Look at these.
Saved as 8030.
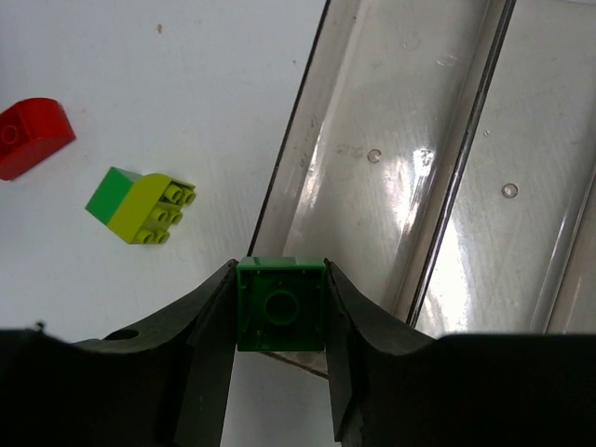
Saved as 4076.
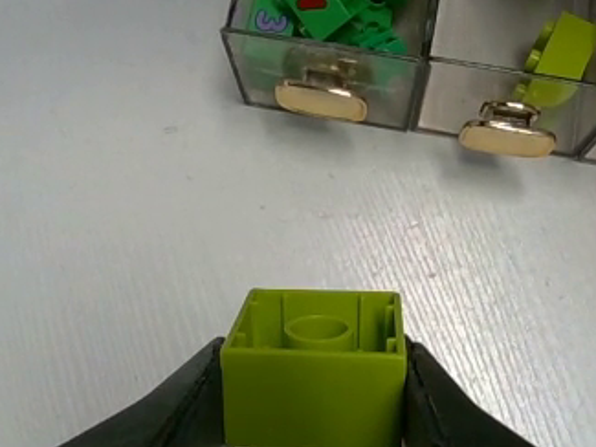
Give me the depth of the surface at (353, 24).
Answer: 334 millimetres
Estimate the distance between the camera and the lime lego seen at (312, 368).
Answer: 123 millimetres
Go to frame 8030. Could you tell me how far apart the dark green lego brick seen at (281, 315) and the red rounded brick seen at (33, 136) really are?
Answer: 223 millimetres
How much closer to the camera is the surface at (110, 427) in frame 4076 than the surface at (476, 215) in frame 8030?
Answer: 109 millimetres
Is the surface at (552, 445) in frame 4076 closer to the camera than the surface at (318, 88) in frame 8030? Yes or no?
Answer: no
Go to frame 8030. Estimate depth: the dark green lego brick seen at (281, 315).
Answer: 134 millimetres
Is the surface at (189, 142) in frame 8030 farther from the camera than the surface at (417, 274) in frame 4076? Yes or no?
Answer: no
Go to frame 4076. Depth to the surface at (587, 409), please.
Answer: 298 millimetres
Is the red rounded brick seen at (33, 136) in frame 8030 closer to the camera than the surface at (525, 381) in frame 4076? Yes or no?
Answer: yes
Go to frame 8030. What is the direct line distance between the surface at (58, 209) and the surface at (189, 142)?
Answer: 112 millimetres
